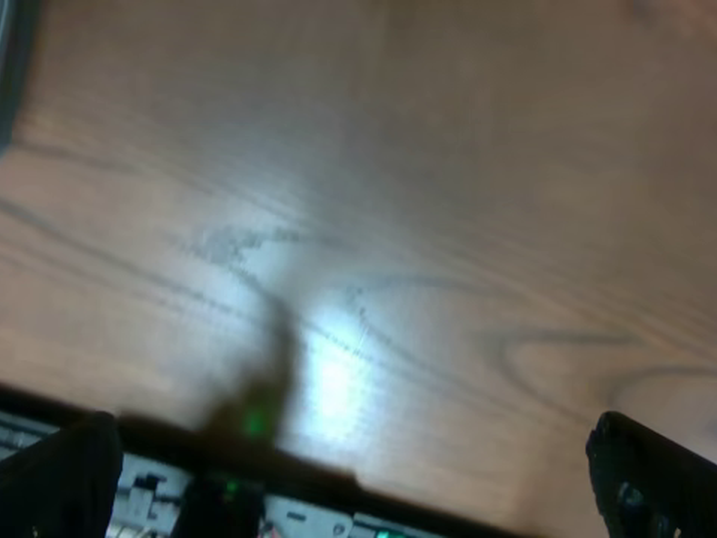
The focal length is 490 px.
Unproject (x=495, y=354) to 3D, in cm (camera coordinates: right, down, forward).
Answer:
(10.0, 6.3, 35.9)

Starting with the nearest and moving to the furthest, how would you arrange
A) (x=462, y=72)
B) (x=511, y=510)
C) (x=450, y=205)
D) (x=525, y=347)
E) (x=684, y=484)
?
(x=684, y=484) < (x=462, y=72) < (x=450, y=205) < (x=525, y=347) < (x=511, y=510)

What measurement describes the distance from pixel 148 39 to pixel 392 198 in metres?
0.174

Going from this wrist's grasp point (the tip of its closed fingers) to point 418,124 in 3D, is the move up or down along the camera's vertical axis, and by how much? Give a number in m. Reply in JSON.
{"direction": "up", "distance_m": 0.123}

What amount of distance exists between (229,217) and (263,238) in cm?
2.6

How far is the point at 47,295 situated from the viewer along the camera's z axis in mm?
342

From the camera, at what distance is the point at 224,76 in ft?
0.949

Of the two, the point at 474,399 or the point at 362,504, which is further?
the point at 362,504

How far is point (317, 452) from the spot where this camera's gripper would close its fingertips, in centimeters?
31.9

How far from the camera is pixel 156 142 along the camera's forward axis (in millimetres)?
303

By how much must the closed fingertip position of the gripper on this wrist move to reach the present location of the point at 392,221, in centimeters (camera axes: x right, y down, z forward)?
(2.5, -6.5, 22.7)

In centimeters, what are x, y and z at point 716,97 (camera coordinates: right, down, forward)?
(21.5, -10.3, 29.3)

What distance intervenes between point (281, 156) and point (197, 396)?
0.649 ft

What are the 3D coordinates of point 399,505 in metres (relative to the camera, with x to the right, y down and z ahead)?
(0.035, 0.202, 0.413)

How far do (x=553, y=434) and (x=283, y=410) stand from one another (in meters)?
0.214

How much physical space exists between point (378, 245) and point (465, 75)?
0.387 ft

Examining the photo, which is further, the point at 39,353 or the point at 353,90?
the point at 39,353

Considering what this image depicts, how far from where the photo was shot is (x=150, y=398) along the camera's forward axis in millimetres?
373

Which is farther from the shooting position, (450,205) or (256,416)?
(256,416)

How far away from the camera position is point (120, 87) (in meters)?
0.291

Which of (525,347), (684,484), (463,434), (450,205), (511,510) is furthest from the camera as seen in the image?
(511,510)

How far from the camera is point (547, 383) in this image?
36.8cm

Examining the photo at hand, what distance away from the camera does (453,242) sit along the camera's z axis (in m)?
0.327

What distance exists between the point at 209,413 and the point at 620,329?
31.5cm

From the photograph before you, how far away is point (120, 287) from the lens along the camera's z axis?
0.340 metres

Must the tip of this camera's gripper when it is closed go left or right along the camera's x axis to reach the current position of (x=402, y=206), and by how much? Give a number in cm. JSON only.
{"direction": "right", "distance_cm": 3.1}

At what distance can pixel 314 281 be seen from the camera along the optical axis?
337 millimetres
